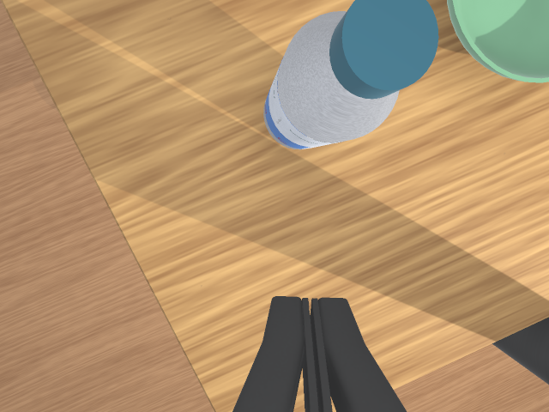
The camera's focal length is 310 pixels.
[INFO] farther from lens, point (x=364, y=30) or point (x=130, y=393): point (x=130, y=393)
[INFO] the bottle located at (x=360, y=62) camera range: 9 centimetres
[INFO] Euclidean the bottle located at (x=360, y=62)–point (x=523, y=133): 25 centimetres
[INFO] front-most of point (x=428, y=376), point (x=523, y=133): point (x=523, y=133)
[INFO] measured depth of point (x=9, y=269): 95 centimetres
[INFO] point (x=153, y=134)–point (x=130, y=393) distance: 114 centimetres
